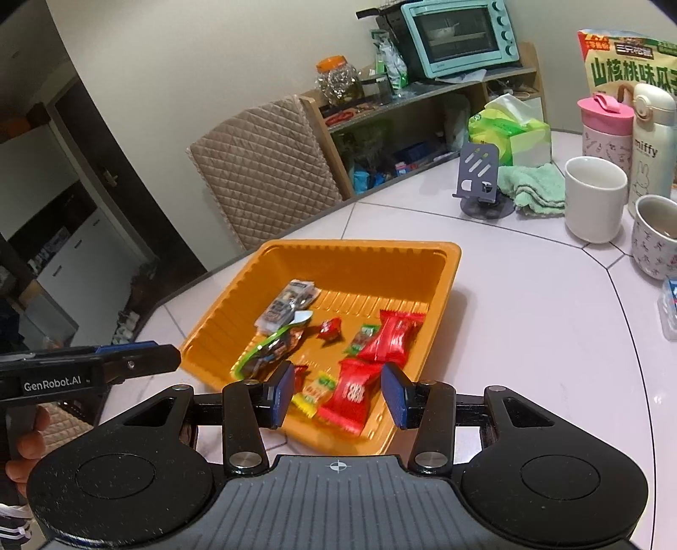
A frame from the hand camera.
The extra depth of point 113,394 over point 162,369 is 269 mm.
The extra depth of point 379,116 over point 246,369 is 877 mm.
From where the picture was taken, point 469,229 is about 397 mm away.
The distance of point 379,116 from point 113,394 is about 1346 mm.
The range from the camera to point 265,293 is 422 mm.
